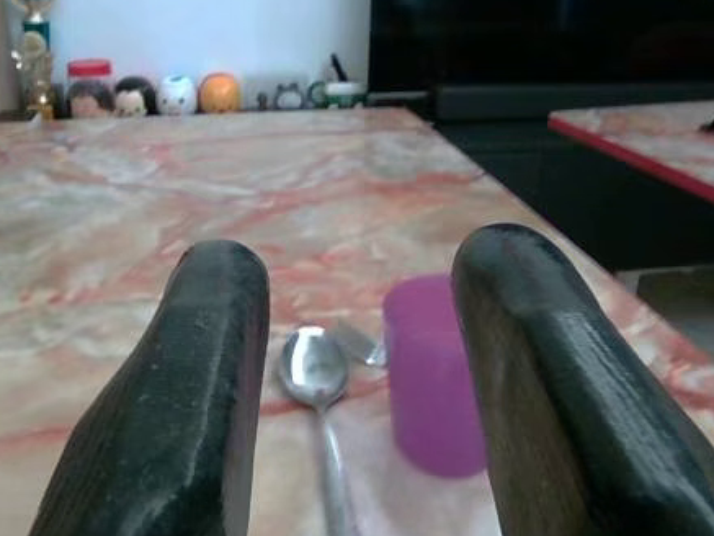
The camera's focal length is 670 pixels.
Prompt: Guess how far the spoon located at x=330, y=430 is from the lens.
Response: About 0.365 m

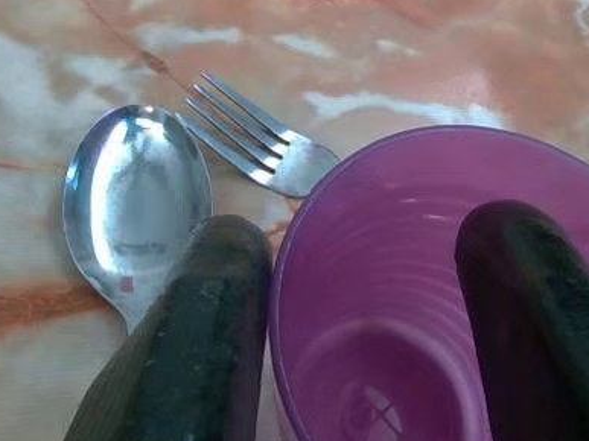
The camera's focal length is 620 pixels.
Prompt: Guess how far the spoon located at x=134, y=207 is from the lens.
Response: About 0.171 m

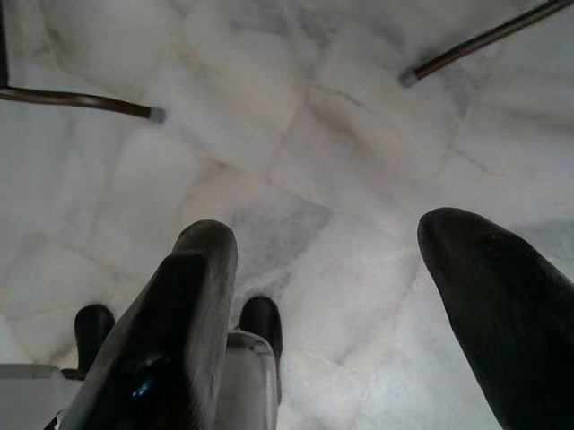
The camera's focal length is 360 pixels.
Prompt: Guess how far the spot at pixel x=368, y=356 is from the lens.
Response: About 0.630 m

